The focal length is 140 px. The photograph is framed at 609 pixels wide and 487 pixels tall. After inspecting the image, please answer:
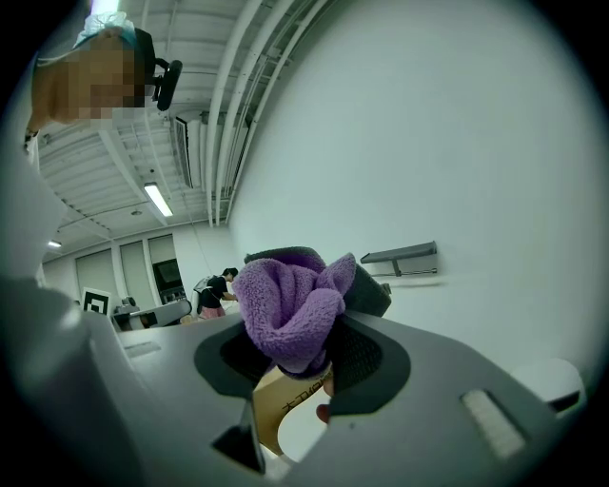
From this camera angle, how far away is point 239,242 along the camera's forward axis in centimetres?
294.3

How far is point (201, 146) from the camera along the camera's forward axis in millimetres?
1296

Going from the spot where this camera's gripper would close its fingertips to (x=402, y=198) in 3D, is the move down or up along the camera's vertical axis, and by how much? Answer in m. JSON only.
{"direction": "up", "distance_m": 0.200}

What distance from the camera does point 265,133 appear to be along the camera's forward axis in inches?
47.41

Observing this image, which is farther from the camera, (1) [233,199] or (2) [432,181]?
(1) [233,199]

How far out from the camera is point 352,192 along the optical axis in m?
0.65

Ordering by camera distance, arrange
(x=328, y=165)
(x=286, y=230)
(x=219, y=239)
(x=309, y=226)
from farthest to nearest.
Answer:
(x=219, y=239) > (x=286, y=230) > (x=309, y=226) > (x=328, y=165)

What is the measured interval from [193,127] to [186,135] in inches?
4.91

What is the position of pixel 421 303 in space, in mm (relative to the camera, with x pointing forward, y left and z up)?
(473, -495, -284)

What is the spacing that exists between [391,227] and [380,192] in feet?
0.51

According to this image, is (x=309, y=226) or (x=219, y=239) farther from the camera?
(x=219, y=239)

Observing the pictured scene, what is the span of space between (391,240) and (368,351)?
1.958ft

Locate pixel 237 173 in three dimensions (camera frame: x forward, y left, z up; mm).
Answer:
(1963, 1003, 956)

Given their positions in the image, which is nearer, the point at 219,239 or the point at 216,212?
the point at 216,212

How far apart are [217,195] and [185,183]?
68.9 cm

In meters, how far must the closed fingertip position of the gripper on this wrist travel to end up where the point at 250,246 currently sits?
2.32

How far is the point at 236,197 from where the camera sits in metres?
2.45

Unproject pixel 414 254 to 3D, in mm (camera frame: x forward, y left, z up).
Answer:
(408, -369, -59)

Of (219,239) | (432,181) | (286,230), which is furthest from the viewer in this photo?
(219,239)

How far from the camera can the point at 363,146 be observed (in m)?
0.55

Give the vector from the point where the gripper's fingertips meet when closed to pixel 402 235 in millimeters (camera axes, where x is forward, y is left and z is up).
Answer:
(400, -403, 58)

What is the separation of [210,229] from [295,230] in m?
3.61

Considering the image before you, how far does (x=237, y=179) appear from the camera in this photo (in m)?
2.00

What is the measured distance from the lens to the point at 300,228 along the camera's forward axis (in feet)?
3.49

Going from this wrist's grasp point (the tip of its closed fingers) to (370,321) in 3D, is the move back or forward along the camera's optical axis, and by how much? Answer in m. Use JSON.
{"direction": "back", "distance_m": 0.038}

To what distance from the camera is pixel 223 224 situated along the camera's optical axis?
12.627 ft

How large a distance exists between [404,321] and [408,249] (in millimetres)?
375
